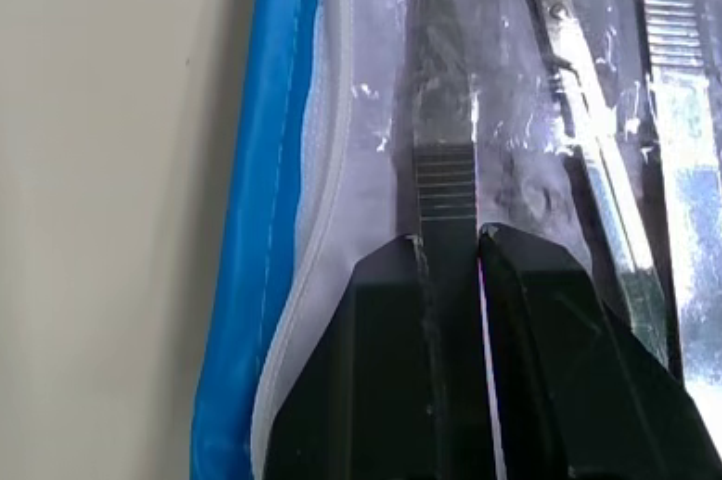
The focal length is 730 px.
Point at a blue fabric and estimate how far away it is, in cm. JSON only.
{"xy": [264, 186], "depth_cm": 11.5}
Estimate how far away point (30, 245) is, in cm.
12.8
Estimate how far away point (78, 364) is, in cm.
12.1
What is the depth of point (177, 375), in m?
0.117
